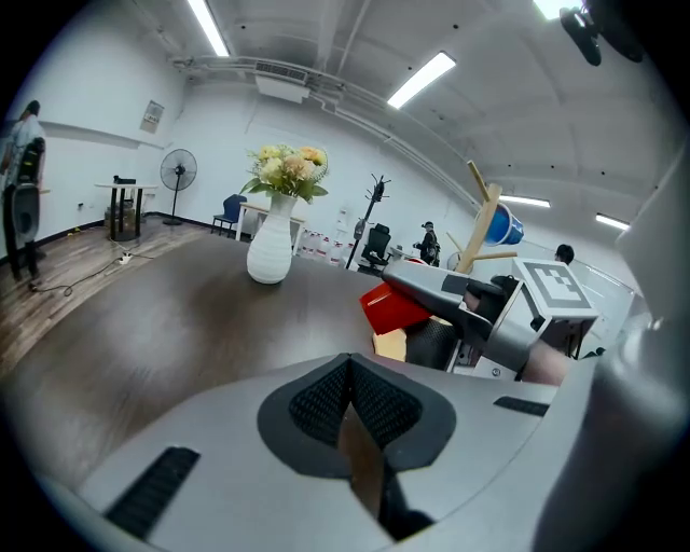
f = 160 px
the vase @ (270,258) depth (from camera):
32.1 cm
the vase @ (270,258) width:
7.9 cm
